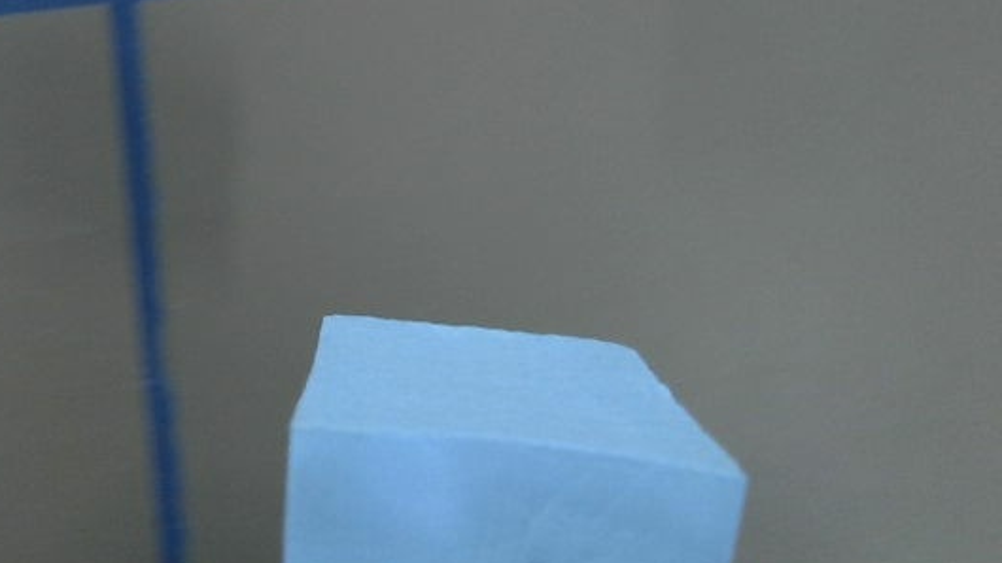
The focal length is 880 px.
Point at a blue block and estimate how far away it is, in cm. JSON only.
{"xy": [483, 473], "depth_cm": 12.1}
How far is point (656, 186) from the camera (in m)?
0.323
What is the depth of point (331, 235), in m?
0.319
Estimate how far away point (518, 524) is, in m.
0.122
